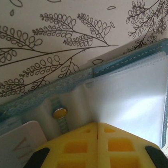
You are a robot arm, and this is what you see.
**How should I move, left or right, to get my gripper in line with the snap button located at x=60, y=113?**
left

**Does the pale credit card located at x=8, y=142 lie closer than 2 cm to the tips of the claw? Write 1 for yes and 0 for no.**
0

